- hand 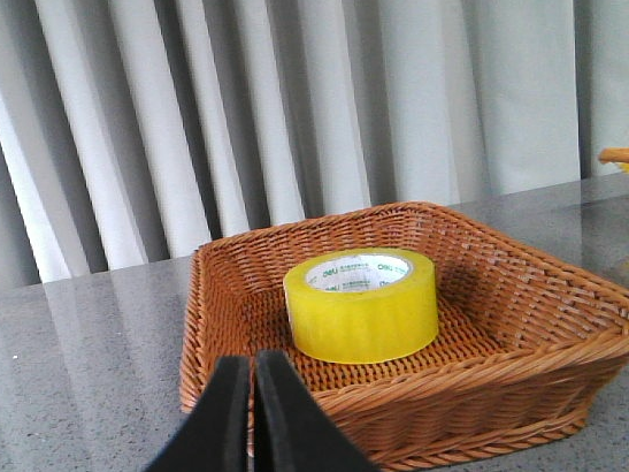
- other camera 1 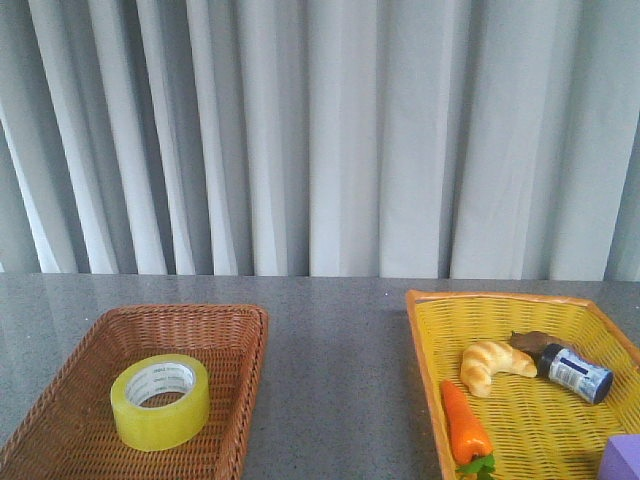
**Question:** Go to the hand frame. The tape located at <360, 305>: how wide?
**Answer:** In reality, the tape located at <360, 305> is 10.8 cm wide.

